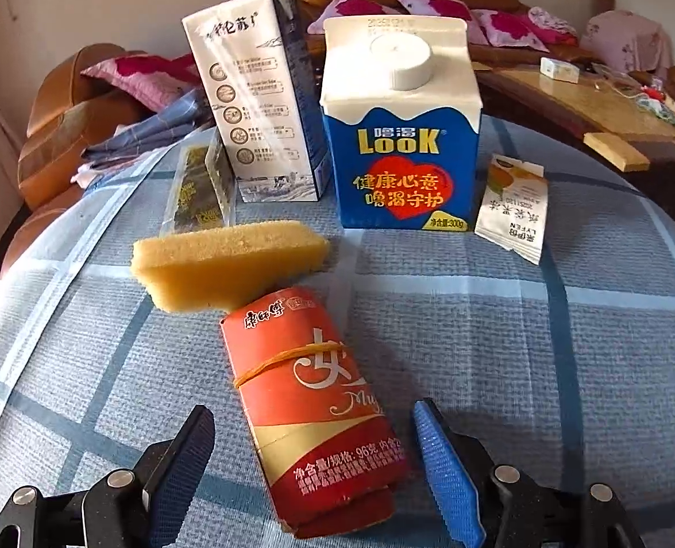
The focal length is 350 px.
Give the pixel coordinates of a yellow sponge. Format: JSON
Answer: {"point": [227, 262]}
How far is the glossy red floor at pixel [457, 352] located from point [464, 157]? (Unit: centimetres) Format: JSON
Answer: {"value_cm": null}
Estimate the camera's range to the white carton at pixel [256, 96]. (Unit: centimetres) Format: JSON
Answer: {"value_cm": 17}
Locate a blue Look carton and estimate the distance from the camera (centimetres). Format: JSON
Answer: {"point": [400, 130], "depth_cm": 15}
